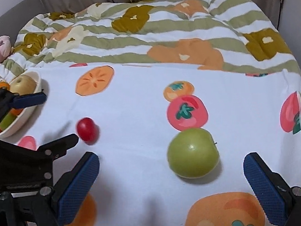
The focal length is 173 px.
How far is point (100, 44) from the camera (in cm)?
76.2
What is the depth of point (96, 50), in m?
0.752
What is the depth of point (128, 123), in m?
0.244
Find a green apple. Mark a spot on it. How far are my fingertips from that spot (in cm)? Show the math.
Where the fingertips would meet: pixel (170, 152), depth: about 12.9 cm
Green apple: pixel (193, 152), depth: about 15.9 cm
Forward = object depth - fingertip depth = 15.9 - 12.9 = 3.0 cm
Right of the fingertips: about 2.2 cm
Down from the fingertips: about 0.9 cm
Distance = sqrt(forward^2 + right^2 + down^2) = sqrt(3.0^2 + 2.2^2 + 0.9^2) = 3.8 cm
